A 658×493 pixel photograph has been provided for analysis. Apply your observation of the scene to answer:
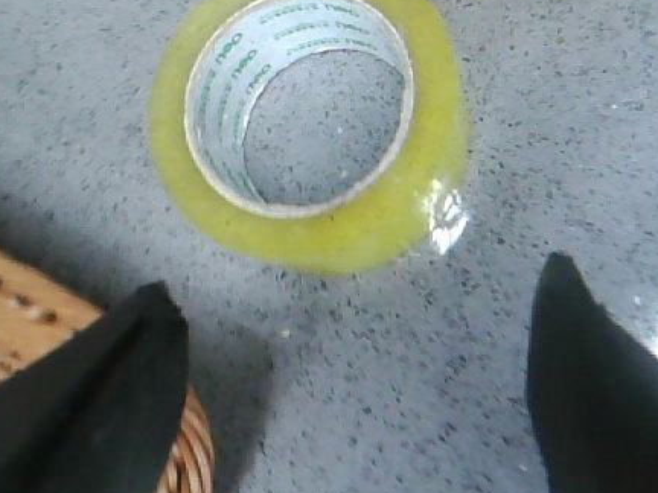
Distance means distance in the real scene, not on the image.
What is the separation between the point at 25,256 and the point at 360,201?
164 millimetres

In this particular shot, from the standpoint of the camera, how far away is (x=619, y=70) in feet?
0.88

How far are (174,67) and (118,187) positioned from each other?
7.4 cm

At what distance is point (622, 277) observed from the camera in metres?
0.26

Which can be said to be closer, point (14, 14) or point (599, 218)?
point (599, 218)

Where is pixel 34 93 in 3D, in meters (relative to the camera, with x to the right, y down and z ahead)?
(-0.132, -0.069, 0.340)

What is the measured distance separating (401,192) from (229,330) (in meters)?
0.10

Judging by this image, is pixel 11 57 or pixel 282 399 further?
pixel 11 57

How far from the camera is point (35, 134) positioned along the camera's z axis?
33.6 centimetres

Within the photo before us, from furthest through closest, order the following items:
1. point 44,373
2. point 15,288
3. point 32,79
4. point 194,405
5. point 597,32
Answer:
point 32,79 > point 597,32 > point 15,288 > point 194,405 > point 44,373

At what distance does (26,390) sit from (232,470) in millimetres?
213

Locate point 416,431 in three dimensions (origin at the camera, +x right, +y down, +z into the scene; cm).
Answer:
(3.1, 6.5, 27.0)

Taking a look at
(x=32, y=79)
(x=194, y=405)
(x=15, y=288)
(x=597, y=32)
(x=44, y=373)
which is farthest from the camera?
(x=32, y=79)

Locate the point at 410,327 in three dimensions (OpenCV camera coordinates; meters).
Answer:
(0.030, 0.030, 0.277)

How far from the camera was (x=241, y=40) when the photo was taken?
0.27 meters

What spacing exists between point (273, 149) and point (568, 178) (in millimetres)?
117

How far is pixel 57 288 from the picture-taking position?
0.24 meters

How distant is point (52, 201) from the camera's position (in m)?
0.33

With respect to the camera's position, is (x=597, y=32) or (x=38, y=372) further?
(x=597, y=32)

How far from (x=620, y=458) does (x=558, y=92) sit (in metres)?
0.21

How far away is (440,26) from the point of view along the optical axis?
0.24 meters

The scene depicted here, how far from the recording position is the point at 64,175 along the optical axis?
328mm

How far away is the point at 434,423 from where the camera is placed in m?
0.27
